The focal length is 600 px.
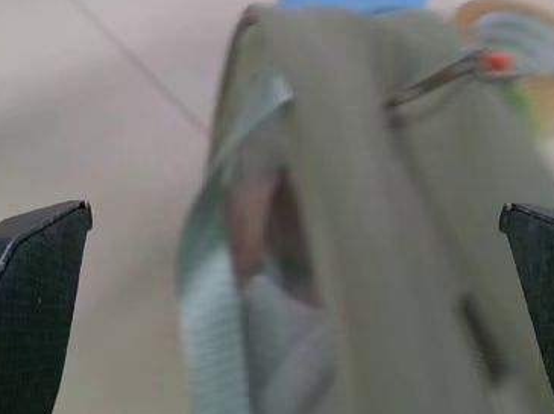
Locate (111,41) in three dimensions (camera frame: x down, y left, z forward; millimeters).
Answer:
(-119, 119, 421)

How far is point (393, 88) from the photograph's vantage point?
0.618ft

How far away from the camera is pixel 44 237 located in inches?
3.21

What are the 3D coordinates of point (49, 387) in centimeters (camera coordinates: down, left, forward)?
(2.4, 3.1, 8.0)

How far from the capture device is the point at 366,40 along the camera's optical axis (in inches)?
7.86

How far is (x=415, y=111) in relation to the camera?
0.183 meters

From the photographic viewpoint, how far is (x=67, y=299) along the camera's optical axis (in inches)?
3.56

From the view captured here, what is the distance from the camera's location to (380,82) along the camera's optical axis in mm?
188

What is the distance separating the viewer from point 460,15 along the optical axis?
0.441 meters

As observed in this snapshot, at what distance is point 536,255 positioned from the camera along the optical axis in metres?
0.094

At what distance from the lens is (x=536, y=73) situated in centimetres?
40.3

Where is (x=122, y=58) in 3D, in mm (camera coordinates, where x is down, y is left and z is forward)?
(-105, 109, 411)
